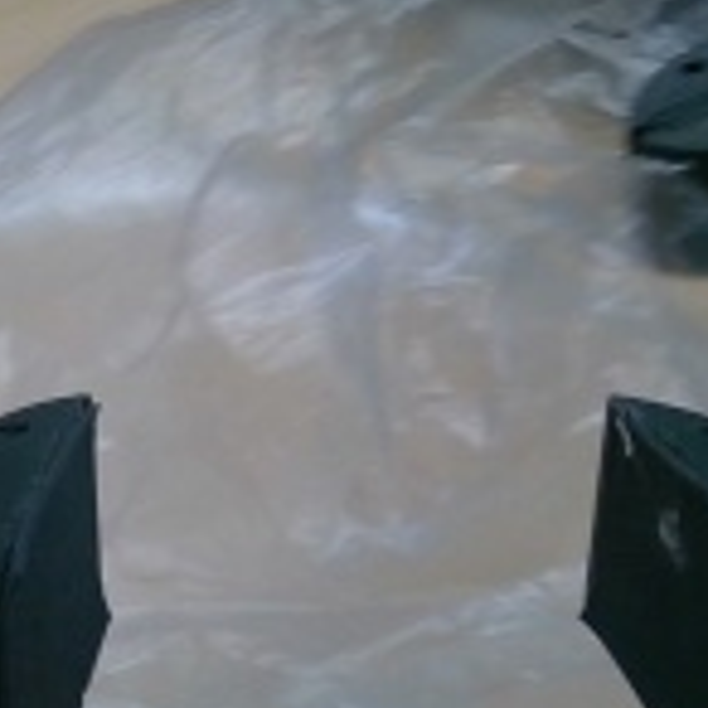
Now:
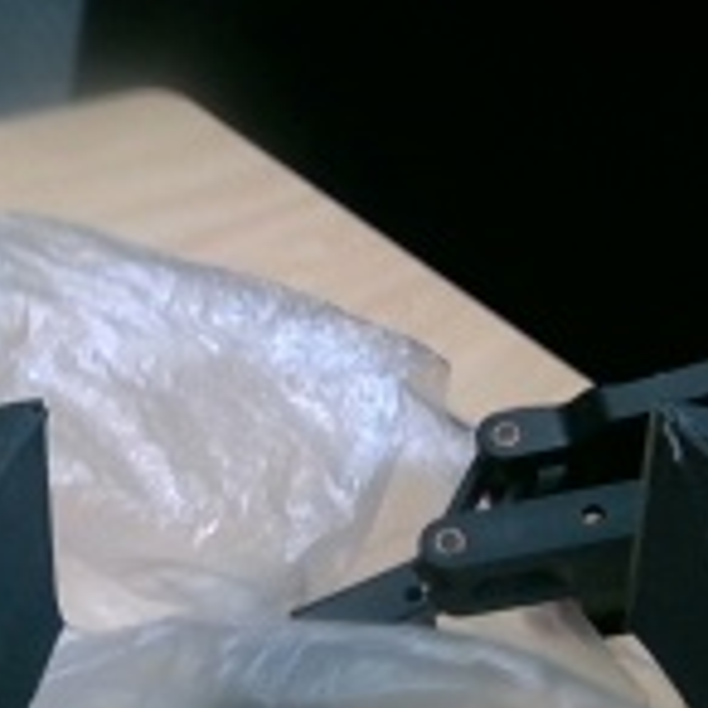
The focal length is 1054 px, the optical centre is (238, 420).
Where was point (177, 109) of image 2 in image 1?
out of view
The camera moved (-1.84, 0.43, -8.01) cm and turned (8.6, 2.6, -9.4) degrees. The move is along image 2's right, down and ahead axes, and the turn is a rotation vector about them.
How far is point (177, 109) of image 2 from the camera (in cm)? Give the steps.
Same point in image 1: out of view, so can't triangulate
Depth by eye ≈ 68.3 cm
